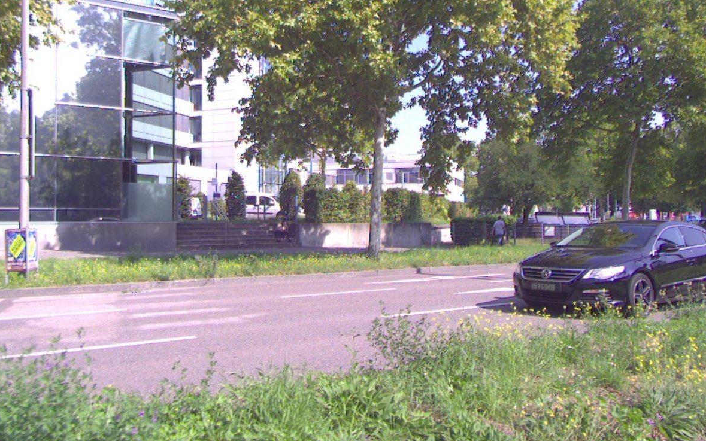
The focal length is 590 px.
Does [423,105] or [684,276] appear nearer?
[684,276]

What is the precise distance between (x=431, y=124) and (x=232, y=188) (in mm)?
12347

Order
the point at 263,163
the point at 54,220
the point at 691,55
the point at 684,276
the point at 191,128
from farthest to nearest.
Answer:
the point at 191,128 > the point at 263,163 > the point at 691,55 > the point at 54,220 > the point at 684,276

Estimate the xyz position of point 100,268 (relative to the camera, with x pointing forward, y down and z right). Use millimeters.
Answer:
(12723, 1049, -5696)

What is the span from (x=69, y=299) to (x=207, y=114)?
60.7 metres

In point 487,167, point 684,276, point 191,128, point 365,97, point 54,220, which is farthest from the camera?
point 191,128

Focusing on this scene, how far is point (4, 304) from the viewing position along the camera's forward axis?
9.08 metres

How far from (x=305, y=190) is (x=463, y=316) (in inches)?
821

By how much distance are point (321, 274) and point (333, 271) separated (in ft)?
1.99

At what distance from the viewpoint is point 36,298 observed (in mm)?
9825

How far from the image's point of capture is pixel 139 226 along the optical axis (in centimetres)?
2323

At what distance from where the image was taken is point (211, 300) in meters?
9.85

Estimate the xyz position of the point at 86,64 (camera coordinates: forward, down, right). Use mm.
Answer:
(30522, -8213, -14596)

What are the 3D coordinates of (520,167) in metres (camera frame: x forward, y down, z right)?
(47.50, -3.98, 12.72)

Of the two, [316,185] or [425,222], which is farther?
[425,222]

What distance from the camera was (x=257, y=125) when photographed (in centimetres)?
2006

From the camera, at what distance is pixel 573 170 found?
161 feet

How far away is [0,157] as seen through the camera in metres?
19.9

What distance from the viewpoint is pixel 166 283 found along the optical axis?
12624 mm

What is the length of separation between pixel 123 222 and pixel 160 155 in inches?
121

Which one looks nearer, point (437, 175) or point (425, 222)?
point (437, 175)

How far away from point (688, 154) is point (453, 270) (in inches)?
1171

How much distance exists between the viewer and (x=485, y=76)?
839 inches
